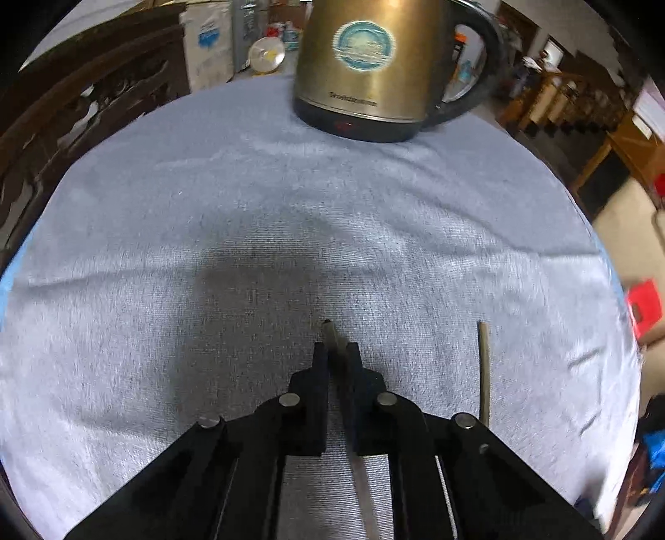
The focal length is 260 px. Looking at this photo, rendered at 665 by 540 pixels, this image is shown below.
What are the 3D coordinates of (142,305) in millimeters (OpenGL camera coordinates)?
(-113, -12, -121)

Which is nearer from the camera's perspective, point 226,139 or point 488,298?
point 488,298

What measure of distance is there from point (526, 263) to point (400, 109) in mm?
179

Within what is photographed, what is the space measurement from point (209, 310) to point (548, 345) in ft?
0.79

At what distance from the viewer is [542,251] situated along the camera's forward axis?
189mm

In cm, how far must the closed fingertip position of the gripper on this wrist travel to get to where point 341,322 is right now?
1.6

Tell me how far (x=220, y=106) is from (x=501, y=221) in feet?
1.09

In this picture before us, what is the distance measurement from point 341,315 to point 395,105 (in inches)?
7.63

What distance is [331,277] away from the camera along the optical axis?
5.71 inches

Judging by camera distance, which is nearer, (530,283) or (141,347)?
(141,347)

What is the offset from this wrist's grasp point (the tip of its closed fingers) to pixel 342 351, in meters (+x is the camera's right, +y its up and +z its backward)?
(0.005, 0.001, 0.005)

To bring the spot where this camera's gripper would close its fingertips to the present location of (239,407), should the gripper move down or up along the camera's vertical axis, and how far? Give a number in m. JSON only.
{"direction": "down", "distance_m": 0.025}

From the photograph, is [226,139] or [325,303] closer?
[325,303]

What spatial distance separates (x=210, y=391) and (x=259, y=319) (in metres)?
0.05

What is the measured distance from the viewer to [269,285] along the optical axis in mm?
138

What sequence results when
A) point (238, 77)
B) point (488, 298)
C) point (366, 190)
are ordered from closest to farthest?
point (488, 298)
point (366, 190)
point (238, 77)

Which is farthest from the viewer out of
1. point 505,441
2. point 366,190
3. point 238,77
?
point 238,77

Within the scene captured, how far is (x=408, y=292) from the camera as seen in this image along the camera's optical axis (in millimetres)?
147

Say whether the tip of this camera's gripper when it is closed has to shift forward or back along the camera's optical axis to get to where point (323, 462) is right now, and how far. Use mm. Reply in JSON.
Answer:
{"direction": "back", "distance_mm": 30}

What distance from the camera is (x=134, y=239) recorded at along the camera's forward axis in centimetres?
13.9

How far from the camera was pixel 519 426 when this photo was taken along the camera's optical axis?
0.11 m

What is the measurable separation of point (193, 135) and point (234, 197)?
11.9 centimetres

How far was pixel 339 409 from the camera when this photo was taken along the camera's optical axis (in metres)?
0.11

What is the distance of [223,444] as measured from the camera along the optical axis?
61mm

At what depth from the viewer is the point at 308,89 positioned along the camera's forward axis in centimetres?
18.9

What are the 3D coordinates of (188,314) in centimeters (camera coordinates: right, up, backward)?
(-7.9, -1.6, -12.4)

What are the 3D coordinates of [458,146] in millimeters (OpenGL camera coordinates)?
(151, 166, -246)
